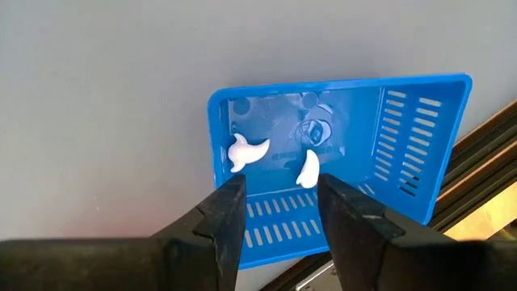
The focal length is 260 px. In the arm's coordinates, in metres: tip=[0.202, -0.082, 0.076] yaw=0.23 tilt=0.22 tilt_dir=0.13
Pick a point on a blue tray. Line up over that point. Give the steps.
Blue tray: at (420, 145)
Where the gripper would land: (244, 127)
Offset right in the picture ≈ 0.120 m
Offset up in the picture ≈ -0.010 m
Picture right, in the arm's axes = (cos(yaw), sin(yaw)) = (cos(0.23), sin(0.23)) = (0.974, 0.228)
Picture up, in the arm's axes = (-sin(yaw), cos(yaw)) = (-0.228, 0.974)
Move = offset right × picture right + offset up × picture up = 0.120 × (0.974, 0.228) + (-0.010) × (-0.228, 0.974) = (0.119, 0.018) m
Goal = tip + move = (0.202, -0.082) + (0.119, 0.018) = (0.321, -0.064) m
Length of the move = √(0.119² + 0.018²) = 0.120 m
Lined up already (within 0.02 m)? 0.120 ≥ 0.02, so no
